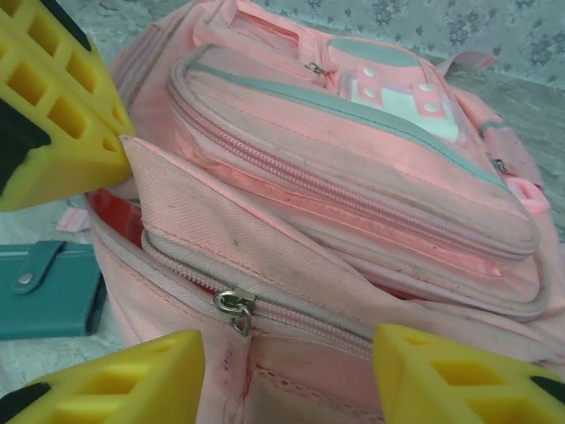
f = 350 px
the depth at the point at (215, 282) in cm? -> 11.3 cm.
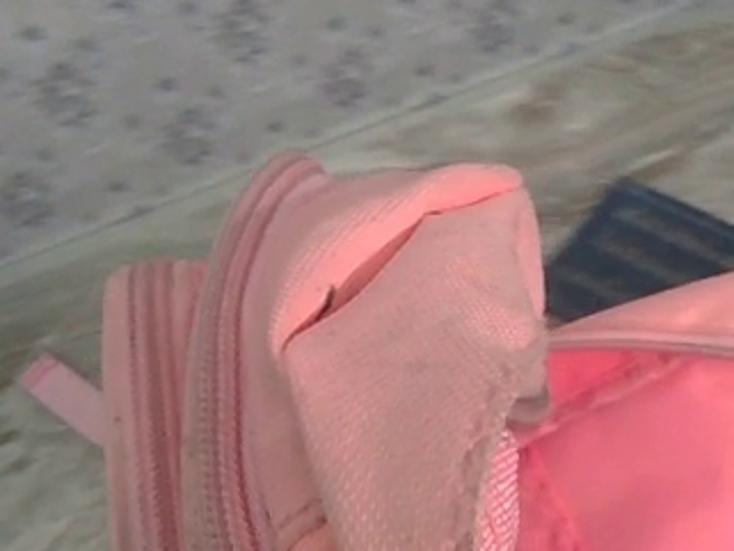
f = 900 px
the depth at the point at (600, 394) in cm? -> 35.2 cm.
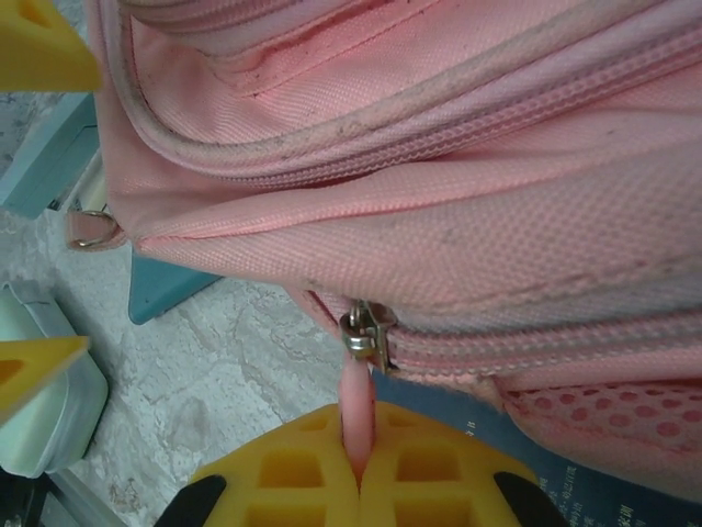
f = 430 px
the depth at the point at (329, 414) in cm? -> 8.4 cm.
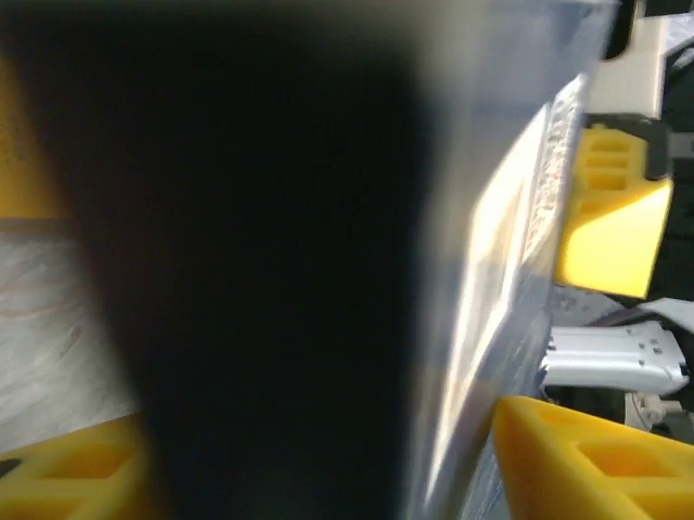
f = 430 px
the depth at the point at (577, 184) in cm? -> 12.0 cm.
